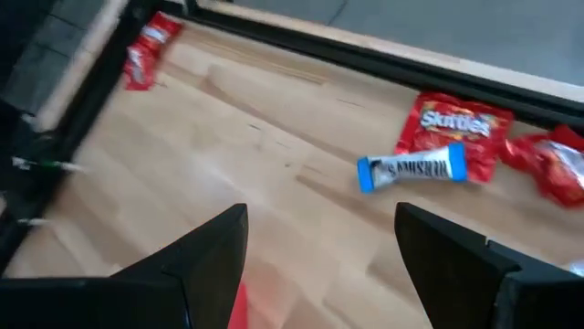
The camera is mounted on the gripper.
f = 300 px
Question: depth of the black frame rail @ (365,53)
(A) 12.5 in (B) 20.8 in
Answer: A

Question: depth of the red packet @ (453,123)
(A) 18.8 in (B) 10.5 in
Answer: B

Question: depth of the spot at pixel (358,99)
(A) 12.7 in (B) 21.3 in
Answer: A

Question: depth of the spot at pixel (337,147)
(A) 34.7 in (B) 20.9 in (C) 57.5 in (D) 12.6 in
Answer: D

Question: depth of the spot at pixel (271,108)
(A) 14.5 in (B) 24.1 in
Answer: A

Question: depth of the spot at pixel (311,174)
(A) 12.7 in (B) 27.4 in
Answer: A

